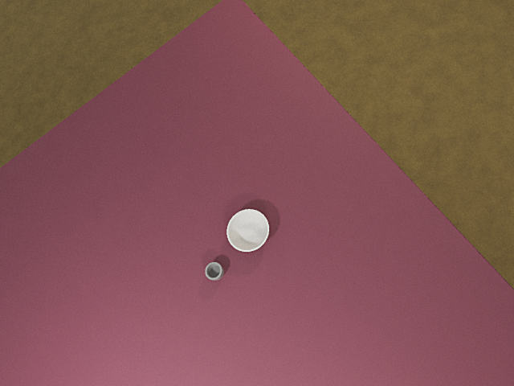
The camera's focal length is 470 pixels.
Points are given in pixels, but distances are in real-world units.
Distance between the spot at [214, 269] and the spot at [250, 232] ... 4 in
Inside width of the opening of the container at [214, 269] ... 1 in
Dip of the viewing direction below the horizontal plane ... 67°
